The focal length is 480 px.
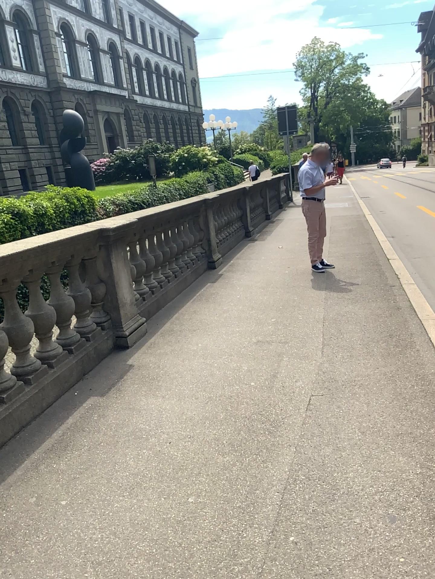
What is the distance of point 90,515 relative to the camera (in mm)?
2133

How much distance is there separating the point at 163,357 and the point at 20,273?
1.39 meters

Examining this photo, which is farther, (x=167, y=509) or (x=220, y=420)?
(x=220, y=420)

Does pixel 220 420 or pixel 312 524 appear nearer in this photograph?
pixel 312 524

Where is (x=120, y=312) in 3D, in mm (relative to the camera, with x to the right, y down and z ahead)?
(-824, 248, 4121)

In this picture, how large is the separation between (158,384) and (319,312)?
2019mm

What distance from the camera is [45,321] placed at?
10.5 feet

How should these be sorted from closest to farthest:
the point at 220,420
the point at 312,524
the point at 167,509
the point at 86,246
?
the point at 312,524 < the point at 167,509 < the point at 220,420 < the point at 86,246

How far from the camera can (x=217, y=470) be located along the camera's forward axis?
2.39 m

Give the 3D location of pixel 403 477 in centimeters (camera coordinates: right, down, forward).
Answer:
(86, 90, 222)

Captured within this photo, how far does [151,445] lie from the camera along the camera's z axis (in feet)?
8.66

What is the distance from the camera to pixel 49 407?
3.10 m

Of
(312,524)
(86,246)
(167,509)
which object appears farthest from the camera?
(86,246)

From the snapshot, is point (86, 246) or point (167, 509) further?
point (86, 246)

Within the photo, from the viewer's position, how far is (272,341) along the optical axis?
4.08m

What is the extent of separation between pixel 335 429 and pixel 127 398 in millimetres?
1363

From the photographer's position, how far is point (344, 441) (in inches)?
101

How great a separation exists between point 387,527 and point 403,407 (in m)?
1.01

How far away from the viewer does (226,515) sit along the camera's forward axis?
2084mm

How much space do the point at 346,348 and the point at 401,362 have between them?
1.54ft

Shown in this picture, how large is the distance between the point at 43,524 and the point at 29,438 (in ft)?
2.36

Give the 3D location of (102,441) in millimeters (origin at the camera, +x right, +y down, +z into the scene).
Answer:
(-644, 889, 2709)

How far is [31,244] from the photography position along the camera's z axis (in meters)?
3.00
